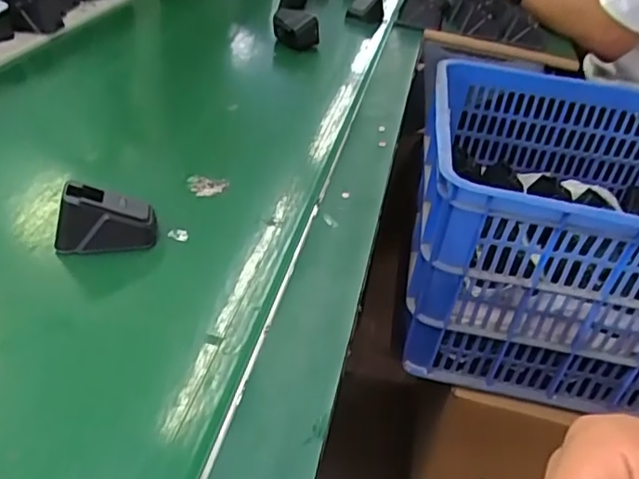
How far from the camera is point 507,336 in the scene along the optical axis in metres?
0.71

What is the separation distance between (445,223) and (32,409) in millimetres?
449

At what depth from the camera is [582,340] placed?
0.70m

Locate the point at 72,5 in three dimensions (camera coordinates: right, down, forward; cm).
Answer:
(-35.1, -33.4, 82.6)

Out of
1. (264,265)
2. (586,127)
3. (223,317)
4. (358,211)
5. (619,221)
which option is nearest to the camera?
(223,317)

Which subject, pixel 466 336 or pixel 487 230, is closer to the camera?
pixel 487 230

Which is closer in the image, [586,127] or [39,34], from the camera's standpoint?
[39,34]

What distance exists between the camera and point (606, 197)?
3.026ft

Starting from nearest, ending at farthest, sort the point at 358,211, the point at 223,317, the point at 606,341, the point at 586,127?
the point at 223,317, the point at 358,211, the point at 606,341, the point at 586,127

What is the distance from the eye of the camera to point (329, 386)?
335 mm

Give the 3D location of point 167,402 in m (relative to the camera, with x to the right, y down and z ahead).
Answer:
(-0.087, 0.094, 0.333)

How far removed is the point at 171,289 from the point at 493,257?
1.286ft

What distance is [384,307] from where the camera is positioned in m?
1.34

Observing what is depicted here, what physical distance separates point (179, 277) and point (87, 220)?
0.08 metres

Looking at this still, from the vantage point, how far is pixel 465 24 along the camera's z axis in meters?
0.88

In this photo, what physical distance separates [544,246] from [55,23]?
68.0 cm

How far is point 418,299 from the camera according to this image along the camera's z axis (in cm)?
71.1

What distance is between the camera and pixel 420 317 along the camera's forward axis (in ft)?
2.33

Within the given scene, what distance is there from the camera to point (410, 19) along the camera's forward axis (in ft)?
2.89

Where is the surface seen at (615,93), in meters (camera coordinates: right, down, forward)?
(0.438, -0.216, 0.858)

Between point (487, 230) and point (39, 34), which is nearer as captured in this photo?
point (487, 230)

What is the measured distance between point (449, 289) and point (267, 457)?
1.400ft

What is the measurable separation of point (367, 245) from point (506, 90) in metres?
0.55
